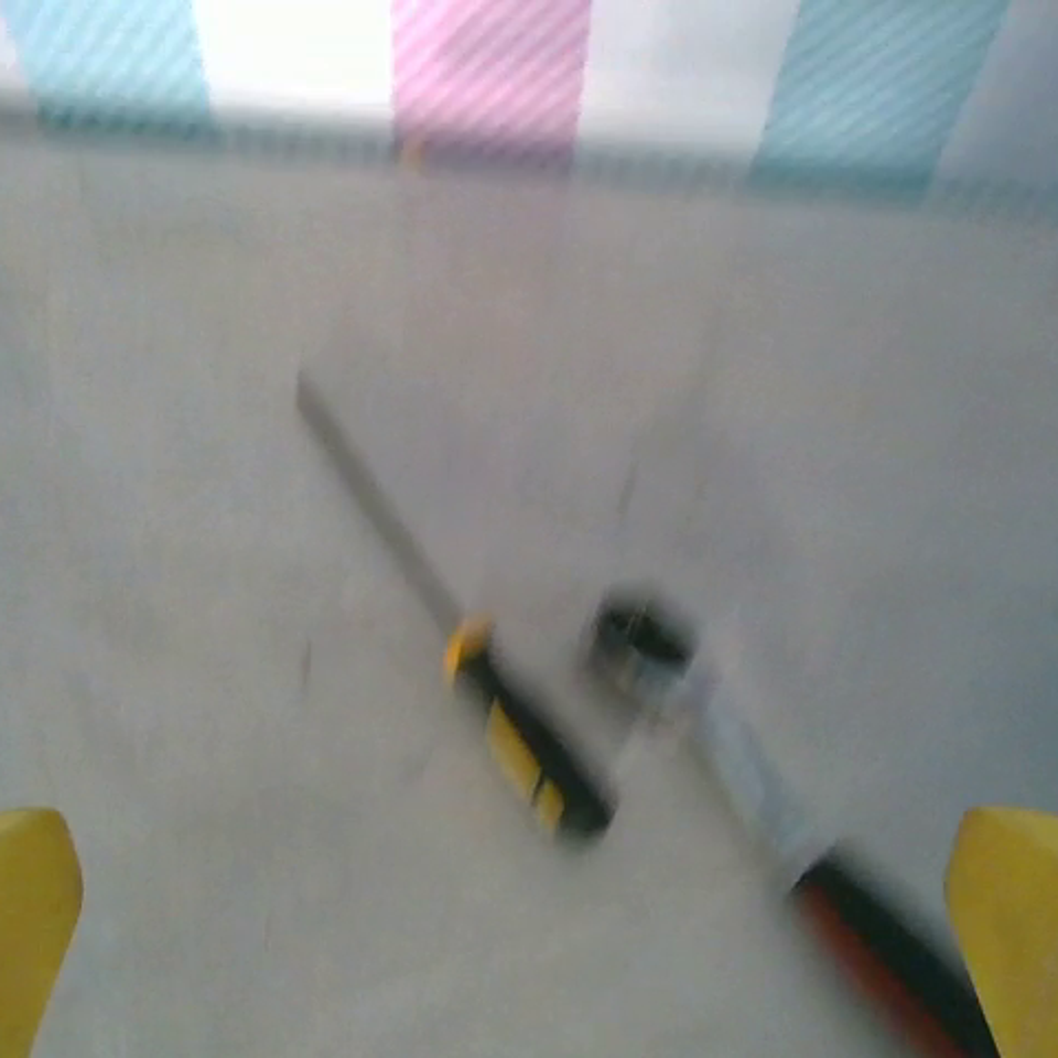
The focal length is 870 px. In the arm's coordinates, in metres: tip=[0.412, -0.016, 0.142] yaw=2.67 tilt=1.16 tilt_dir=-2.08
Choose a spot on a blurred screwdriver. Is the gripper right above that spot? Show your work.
Blurred screwdriver: pixel (519, 739)
Spot straight below the gripper: (470, 1056)
Error right in the image ≈ 0.009 m
Error up in the image ≈ 0.065 m
Image right, in the arm's axes = (cos(yaw), sin(yaw)) = (cos(2.67), sin(2.67)) = (-0.891, 0.454)
Image up, in the arm's axes = (-sin(yaw), cos(yaw)) = (-0.454, -0.891)
Move = error right × image right + error up × image up = 0.009 × (-0.891, 0.454) + 0.065 × (-0.454, -0.891) = (-0.038, -0.054) m
Target = tip + move = (0.412, -0.016) + (-0.038, -0.054) = (0.374, -0.070) m
Distance to move = √((-0.038)² + (-0.054)²) = 0.066 m
Lined up (within 0.02 m)? 0.066 ≥ 0.02, so no
